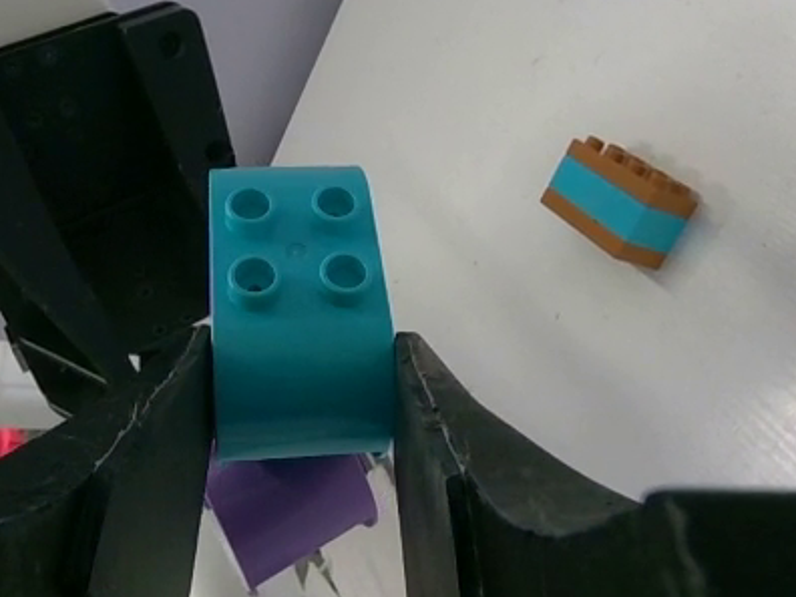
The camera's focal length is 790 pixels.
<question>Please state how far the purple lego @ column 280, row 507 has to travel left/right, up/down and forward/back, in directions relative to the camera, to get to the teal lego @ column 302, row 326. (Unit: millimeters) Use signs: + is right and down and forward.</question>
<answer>5, -39, -23</answer>
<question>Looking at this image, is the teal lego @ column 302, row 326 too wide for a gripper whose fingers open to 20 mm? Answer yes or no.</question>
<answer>Yes.</answer>
